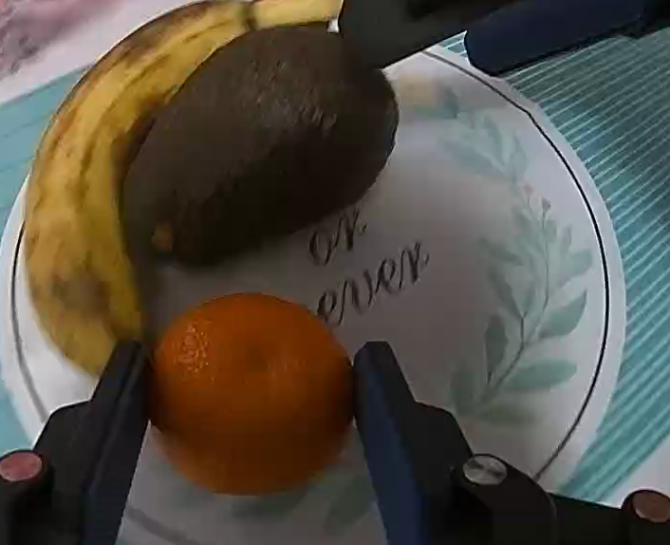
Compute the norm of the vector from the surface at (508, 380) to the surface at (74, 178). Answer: Roughly 13.4 centimetres in a straight line.
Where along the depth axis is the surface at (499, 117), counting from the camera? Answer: It's roughly 20.6 centimetres from the lens.
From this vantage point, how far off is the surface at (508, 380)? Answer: 16.1 centimetres.
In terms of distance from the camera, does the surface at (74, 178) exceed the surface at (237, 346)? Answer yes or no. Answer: Yes.
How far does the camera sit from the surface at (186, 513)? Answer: I'd say 13.8 centimetres.
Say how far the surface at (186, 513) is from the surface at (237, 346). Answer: roughly 6.0 centimetres
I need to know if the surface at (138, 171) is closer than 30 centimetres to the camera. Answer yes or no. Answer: Yes.
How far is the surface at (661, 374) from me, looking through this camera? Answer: The camera is 16.4 centimetres from the surface at (661, 374).
